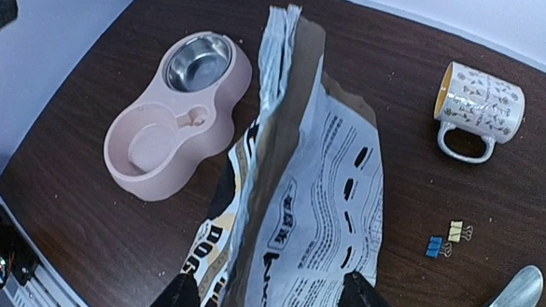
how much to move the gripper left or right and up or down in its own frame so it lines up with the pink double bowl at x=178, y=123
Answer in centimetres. 12.8 cm left / 10.4 cm down
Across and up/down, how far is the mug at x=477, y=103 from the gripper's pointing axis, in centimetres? 27.8 cm right / 3.4 cm down
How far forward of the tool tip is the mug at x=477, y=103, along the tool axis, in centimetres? ~26.7 cm
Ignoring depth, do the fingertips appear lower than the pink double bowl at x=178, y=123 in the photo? yes
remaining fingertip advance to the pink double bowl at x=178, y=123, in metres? ~0.356 m
